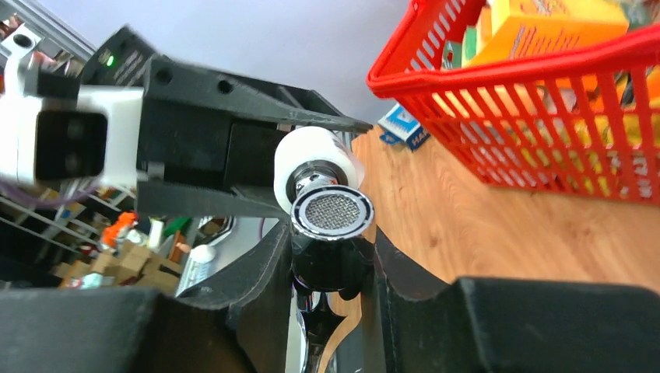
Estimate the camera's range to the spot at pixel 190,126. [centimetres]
19.8

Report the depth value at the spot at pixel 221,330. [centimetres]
5.0

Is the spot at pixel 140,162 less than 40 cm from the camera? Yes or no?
Yes.

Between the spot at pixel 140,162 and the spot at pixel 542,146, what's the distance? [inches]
13.5

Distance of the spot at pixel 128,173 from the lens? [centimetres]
19.7

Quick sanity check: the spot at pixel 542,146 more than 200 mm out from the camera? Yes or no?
Yes.

